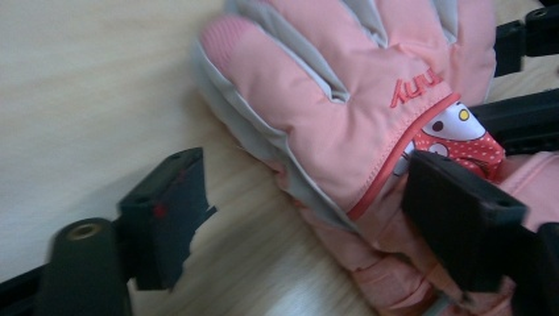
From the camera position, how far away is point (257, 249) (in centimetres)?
12.1

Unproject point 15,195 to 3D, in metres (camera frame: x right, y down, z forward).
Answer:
(-0.093, 0.013, 0.100)

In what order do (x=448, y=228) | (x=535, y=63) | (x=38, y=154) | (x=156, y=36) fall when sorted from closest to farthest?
(x=448, y=228) → (x=38, y=154) → (x=156, y=36) → (x=535, y=63)

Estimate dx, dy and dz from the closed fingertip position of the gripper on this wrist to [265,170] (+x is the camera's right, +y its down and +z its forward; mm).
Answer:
(-16, -2, 22)

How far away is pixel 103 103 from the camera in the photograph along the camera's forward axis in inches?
4.78

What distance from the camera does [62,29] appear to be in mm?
127

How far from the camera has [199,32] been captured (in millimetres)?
152

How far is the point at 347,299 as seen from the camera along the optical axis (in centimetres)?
12.6

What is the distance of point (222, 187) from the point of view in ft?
0.411

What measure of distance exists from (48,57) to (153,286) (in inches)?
4.45

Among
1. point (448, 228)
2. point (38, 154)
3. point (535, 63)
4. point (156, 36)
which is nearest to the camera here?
point (448, 228)

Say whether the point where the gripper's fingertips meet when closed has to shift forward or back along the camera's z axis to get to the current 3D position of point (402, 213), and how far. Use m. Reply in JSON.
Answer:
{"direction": "back", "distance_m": 0.022}

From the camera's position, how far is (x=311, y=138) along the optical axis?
0.333ft

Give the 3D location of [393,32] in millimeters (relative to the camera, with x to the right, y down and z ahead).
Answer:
(44, -48, 109)

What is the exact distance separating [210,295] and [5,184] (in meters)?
0.082

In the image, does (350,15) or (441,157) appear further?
(350,15)

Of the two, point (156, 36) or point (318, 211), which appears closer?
point (318, 211)

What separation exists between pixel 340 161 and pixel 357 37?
0.048 m

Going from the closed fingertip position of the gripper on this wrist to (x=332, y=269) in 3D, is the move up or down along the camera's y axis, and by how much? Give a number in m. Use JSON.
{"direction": "down", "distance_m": 0.043}

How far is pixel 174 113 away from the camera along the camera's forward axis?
0.131m

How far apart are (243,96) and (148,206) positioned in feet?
0.193

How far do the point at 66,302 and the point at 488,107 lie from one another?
13.1 centimetres

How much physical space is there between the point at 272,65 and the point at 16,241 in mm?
106

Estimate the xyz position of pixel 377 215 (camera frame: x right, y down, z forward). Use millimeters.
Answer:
(33, 19, 95)

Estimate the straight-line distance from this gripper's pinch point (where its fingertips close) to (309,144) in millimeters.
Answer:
17

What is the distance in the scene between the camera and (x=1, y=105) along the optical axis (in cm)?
10.8
